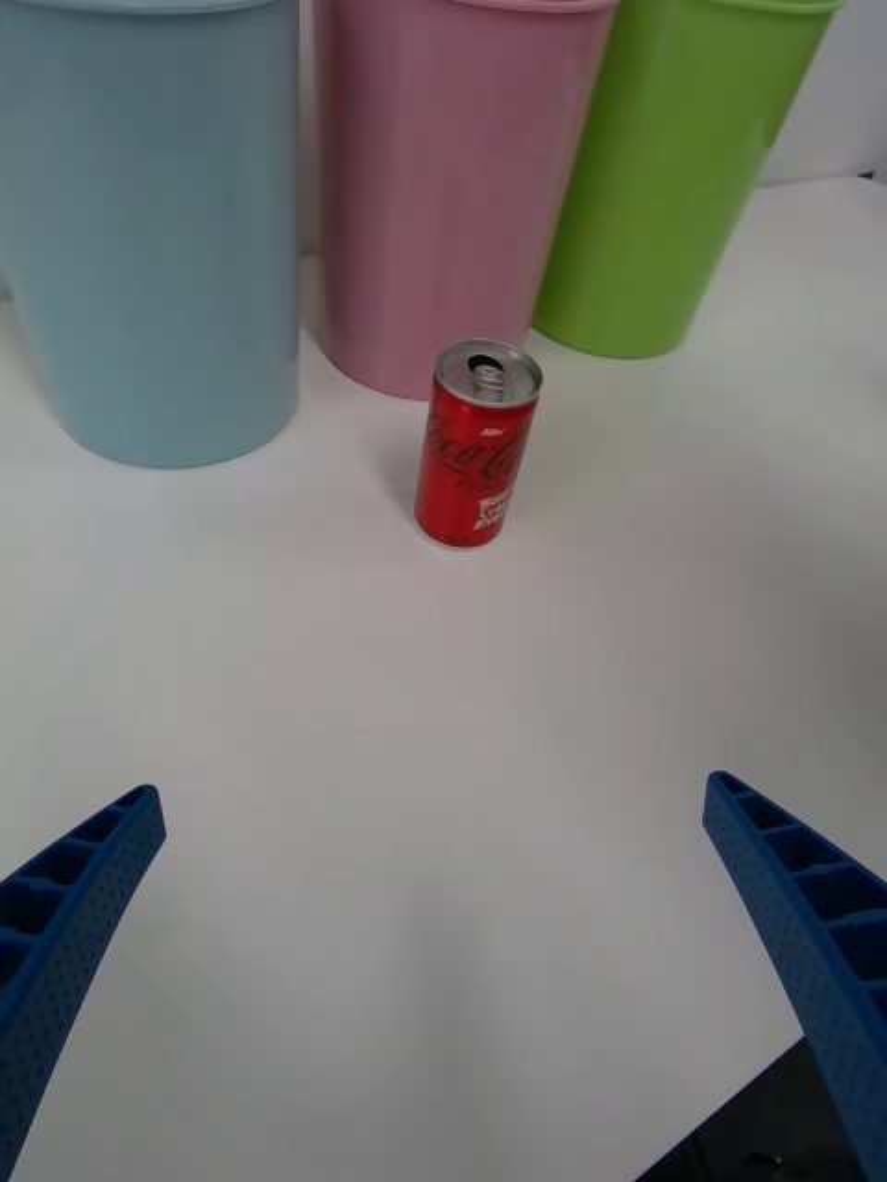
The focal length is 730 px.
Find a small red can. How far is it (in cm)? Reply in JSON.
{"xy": [475, 446], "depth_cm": 34.8}
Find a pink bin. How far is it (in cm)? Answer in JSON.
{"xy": [455, 174], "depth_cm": 37.4}
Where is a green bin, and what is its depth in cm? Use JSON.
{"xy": [677, 165], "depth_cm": 43.9}
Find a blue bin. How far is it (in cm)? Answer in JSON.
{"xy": [150, 224], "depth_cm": 30.7}
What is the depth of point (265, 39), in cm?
28.5
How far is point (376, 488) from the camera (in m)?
0.431
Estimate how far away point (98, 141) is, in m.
0.278
